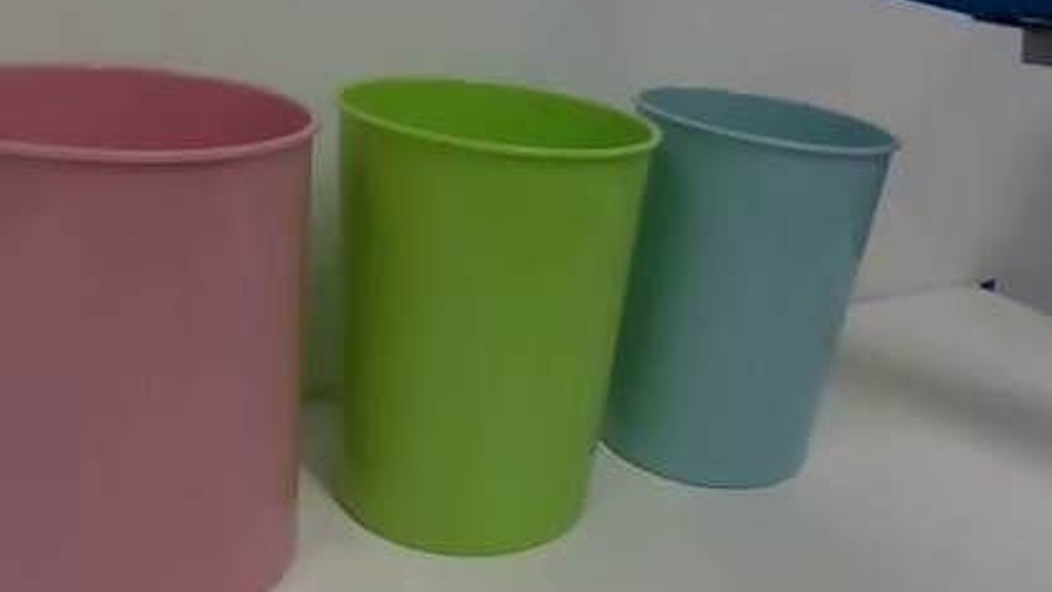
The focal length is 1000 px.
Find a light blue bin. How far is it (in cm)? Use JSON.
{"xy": [742, 317], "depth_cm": 54.8}
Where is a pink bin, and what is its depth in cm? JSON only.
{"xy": [140, 342], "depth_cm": 35.8}
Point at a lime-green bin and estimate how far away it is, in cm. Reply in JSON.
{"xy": [481, 302], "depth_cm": 43.8}
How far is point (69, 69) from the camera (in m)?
0.435
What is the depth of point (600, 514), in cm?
55.8
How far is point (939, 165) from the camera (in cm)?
91.9
